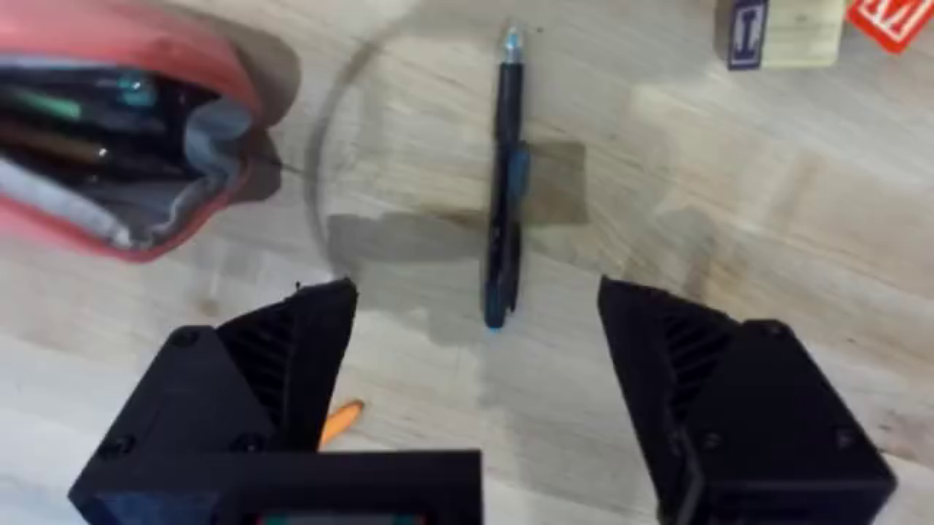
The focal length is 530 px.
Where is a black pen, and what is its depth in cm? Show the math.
Location: (511, 165)
Edges: (500, 327), (519, 28)
Size in the image = √((519 − 500)² + (327 − 28)²) = 300 px
True size ≈ 14.2 cm
Depth = focal length × true size / size in the image = 530 × 14.2 / 300 = 25.1 cm
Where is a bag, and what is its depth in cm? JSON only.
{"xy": [118, 219], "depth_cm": 17.9}
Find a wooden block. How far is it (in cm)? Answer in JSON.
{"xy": [777, 34], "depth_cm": 20.9}
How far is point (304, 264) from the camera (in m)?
0.269
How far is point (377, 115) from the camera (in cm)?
24.7
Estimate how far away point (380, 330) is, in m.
0.281
